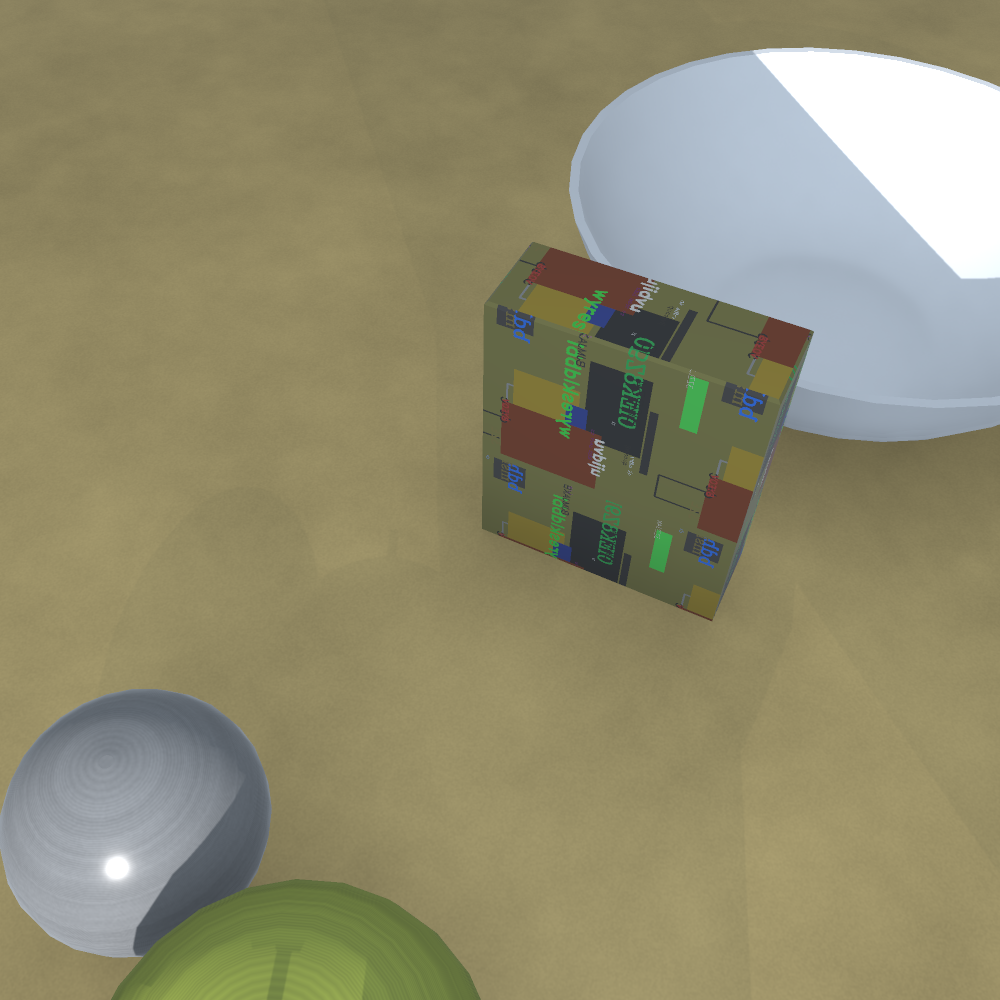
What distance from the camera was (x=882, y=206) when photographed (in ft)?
1.337

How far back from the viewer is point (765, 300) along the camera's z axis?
0.389 m

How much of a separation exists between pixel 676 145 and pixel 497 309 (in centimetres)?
17.8

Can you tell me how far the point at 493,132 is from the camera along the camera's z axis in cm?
46.3

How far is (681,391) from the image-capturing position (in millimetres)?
247

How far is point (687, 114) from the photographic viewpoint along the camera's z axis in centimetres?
39.5

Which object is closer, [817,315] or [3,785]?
[3,785]

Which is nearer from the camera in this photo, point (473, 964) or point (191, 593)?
point (473, 964)

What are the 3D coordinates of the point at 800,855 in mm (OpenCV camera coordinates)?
(74, 88, 263)

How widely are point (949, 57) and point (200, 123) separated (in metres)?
0.352

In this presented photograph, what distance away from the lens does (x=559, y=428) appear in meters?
0.276

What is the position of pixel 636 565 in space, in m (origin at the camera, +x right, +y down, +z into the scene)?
(0.039, 0.019, 0.302)

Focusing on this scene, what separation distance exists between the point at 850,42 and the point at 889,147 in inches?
5.76

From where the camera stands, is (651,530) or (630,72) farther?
(630,72)

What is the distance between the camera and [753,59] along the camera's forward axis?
395 millimetres

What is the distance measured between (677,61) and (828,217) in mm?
142

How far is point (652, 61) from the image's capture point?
50.4 cm
